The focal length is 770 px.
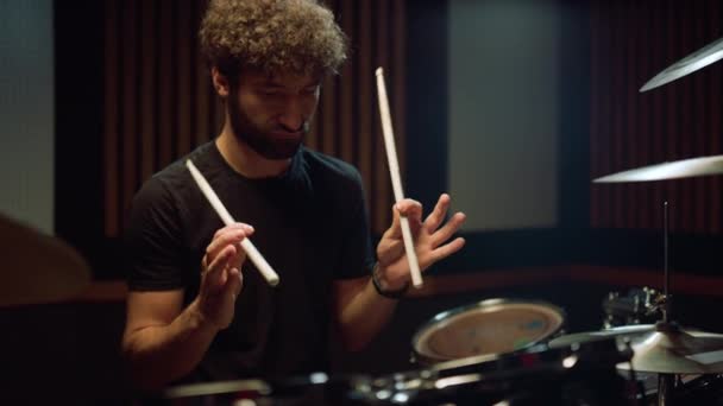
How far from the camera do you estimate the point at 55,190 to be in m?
2.90

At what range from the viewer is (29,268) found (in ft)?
2.71

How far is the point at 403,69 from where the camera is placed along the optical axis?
11.8 ft

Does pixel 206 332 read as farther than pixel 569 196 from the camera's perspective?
No

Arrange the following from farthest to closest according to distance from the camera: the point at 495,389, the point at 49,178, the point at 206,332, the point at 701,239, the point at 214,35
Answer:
the point at 701,239, the point at 49,178, the point at 214,35, the point at 206,332, the point at 495,389

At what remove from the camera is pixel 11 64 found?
9.00ft

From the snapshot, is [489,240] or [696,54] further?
[489,240]

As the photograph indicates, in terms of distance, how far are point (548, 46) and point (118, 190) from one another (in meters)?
2.26

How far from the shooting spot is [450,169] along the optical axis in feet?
12.3

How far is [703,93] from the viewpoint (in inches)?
138

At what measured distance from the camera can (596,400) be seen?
1.15 metres

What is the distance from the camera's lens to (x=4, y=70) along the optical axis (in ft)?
8.96

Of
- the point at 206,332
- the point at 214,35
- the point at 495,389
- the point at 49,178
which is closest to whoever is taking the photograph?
the point at 495,389

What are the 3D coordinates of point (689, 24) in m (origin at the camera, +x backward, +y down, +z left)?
(-3.52, -0.81, -1.49)

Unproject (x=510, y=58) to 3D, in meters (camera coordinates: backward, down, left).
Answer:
(-3.92, -0.73, -0.75)

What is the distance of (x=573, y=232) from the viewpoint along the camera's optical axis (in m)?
4.03

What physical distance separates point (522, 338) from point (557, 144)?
2.43 metres

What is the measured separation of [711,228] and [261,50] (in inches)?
100

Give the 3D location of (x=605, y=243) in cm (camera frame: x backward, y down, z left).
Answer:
(-391, 21, -123)

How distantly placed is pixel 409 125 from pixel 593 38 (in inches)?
42.7

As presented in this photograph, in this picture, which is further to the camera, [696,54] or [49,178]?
[49,178]

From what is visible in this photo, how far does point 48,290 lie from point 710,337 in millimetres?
1316

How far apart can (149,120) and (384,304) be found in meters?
1.67
